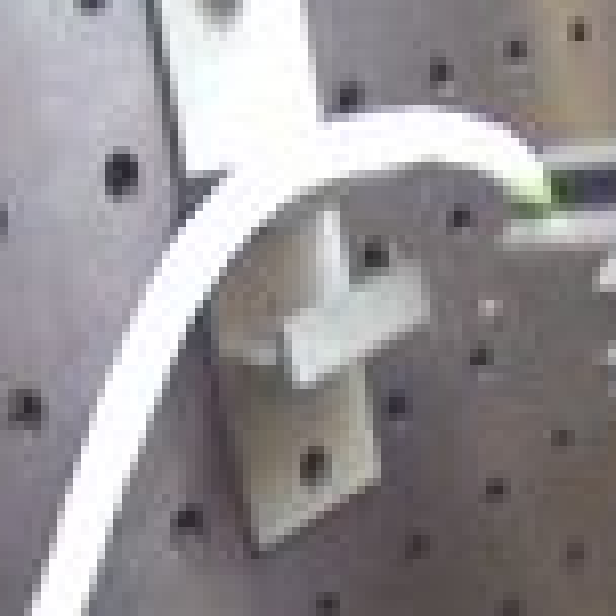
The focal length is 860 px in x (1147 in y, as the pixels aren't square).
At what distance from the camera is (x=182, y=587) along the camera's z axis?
154mm

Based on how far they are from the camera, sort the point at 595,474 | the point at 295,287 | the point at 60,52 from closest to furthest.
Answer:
the point at 60,52
the point at 295,287
the point at 595,474

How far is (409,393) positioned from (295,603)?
1.63 inches

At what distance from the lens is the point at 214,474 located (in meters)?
0.16

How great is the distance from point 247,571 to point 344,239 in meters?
0.05

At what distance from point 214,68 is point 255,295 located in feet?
0.10

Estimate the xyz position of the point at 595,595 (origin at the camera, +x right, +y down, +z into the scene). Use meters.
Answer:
(0.078, 0.060, 0.220)

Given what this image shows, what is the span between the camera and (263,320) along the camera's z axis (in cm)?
15.4

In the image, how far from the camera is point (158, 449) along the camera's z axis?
5.91 inches

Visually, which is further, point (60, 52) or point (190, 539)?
point (190, 539)

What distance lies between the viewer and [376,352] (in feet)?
0.58

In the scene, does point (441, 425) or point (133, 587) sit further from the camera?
point (441, 425)

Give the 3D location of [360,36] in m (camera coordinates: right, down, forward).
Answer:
(0.011, -0.041, 0.170)

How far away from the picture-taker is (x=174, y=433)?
152 millimetres

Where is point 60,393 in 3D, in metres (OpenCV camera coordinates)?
(-0.042, 0.011, 0.140)

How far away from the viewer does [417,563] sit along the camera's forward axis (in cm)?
18.5

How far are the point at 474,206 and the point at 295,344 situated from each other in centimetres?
7.2

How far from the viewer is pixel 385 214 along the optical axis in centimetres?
17.5

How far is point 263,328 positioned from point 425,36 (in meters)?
0.06

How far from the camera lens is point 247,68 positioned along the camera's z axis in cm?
15.2

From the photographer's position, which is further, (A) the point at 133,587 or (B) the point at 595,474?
(B) the point at 595,474

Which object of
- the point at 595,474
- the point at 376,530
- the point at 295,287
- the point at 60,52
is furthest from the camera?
the point at 595,474
